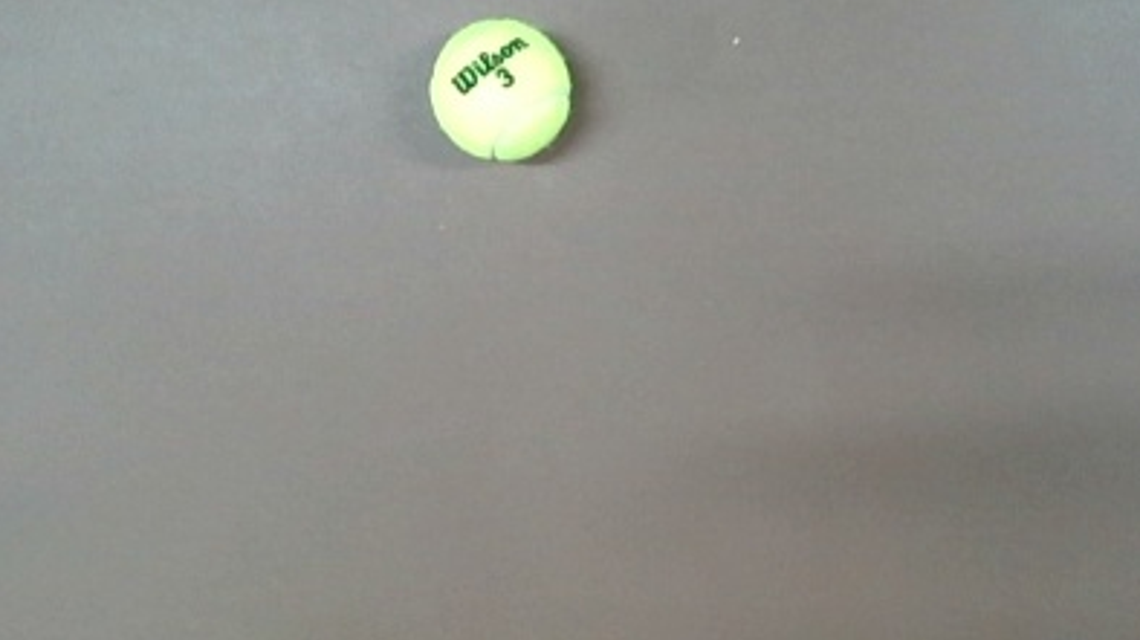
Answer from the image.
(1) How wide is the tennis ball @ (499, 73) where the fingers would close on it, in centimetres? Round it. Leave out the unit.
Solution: 7
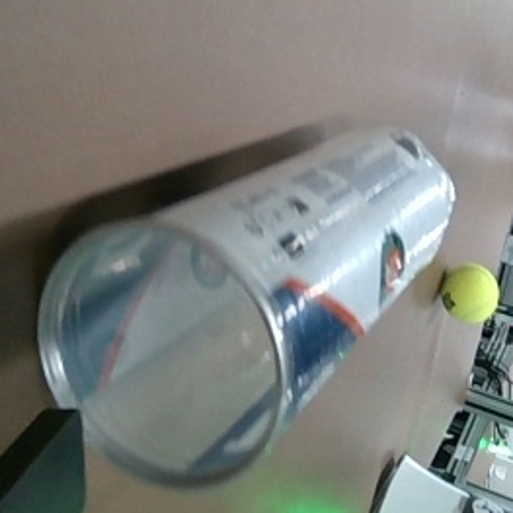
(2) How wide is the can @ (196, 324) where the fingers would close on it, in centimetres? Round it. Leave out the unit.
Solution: 7
